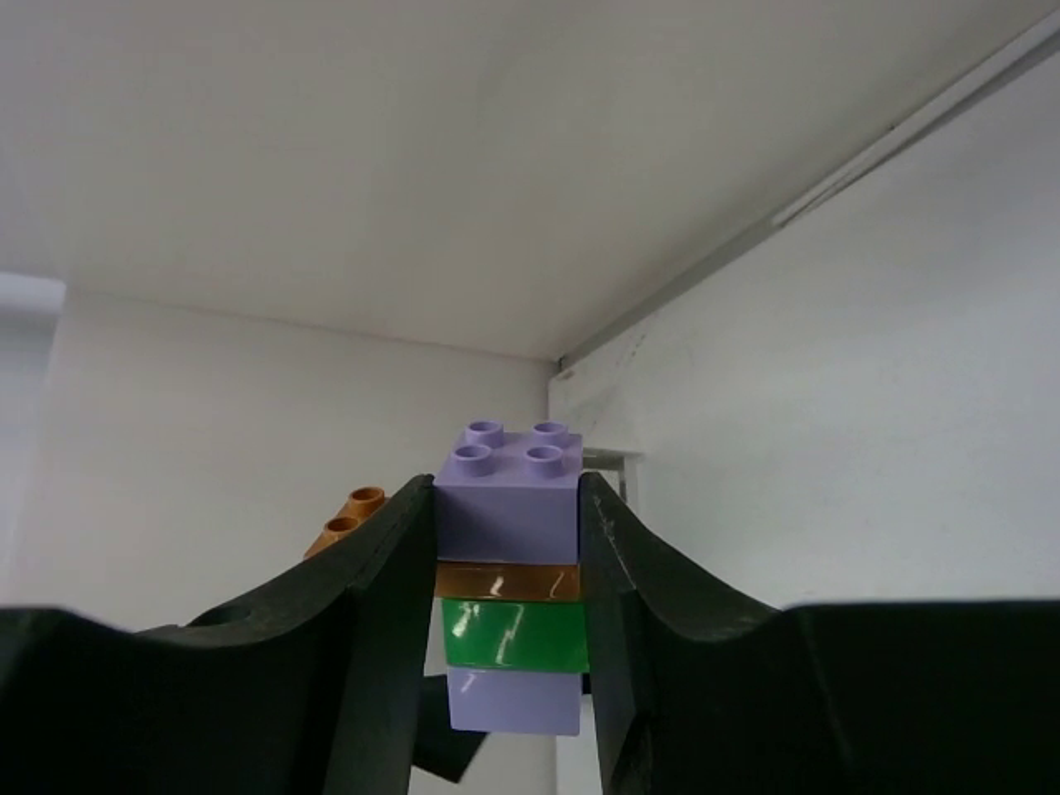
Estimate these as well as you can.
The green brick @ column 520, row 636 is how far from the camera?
14.9 cm

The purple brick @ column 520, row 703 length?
3.1 cm

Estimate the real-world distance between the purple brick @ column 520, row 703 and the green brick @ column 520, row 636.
2.0 cm

